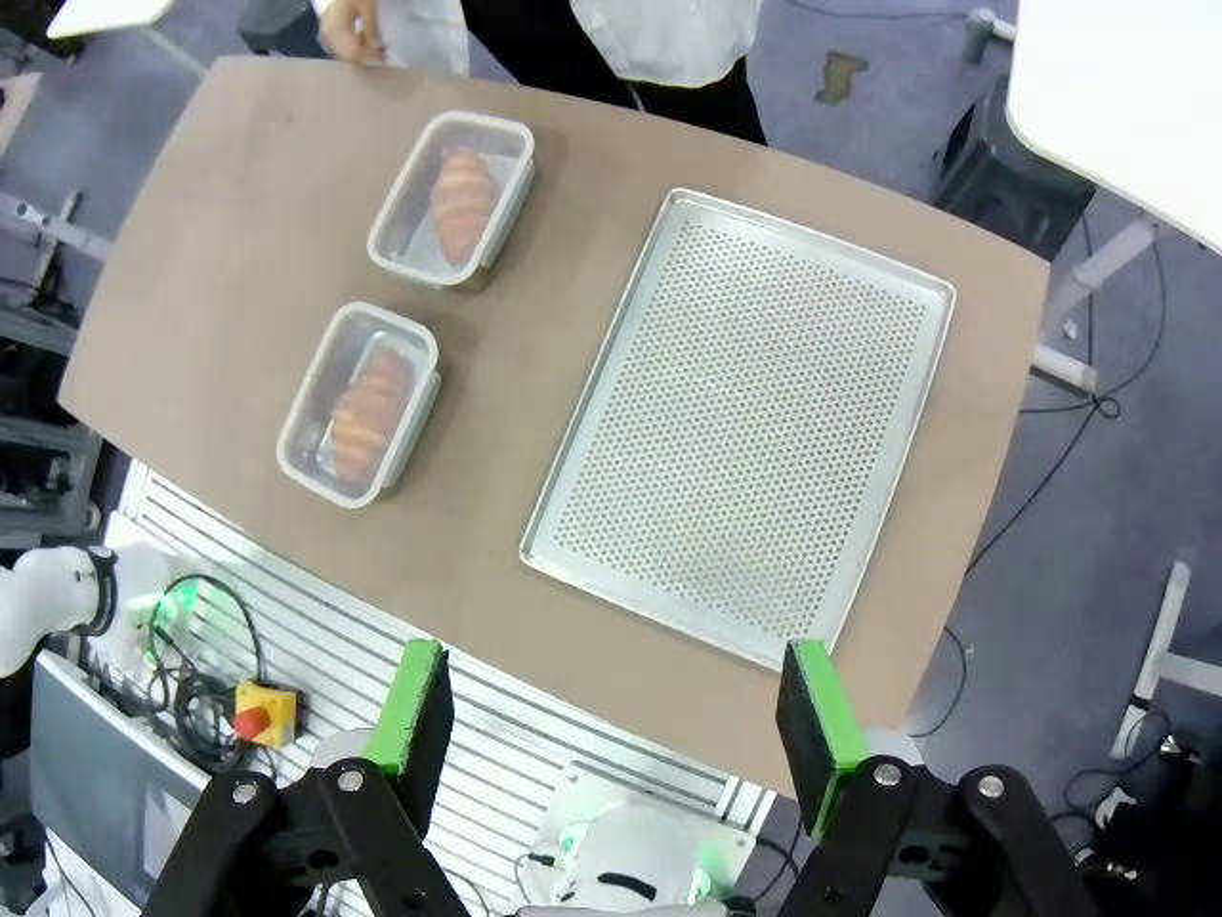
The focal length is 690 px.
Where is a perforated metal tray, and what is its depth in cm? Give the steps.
Position in the image: (745, 413)
Opposite edges: (595, 366), (895, 490)
Size in the image = sqrt((895 - 595)^2 + (490 - 366)^2) = 325 px
True size: about 31.0 cm
Depth = focal length * true size / size in the image = 690 * 31.0 / 325 = 65.8 cm
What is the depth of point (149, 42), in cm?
206.6
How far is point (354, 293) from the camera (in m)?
0.729
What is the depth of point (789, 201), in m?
0.656
